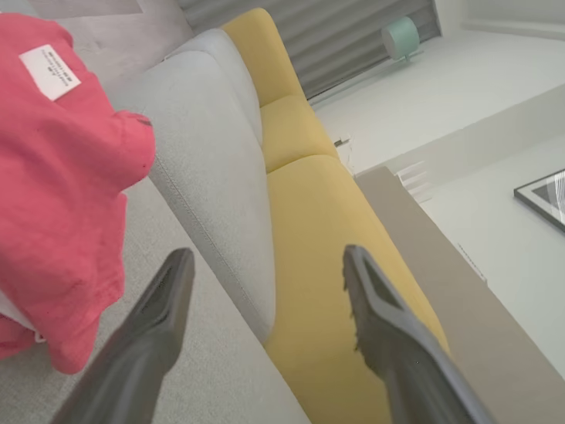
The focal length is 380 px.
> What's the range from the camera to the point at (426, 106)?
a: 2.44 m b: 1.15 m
a
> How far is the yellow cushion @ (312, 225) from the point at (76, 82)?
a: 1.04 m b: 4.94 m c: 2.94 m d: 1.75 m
a
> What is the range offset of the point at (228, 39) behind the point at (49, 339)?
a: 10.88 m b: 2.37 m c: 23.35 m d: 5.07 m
b
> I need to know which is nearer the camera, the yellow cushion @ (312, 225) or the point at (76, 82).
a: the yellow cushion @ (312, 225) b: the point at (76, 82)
b
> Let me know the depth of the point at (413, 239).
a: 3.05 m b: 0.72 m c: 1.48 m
c
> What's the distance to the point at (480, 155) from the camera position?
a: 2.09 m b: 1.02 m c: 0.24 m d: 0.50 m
a
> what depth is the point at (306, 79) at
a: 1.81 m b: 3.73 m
b
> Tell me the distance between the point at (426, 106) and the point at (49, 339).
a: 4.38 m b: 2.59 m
b
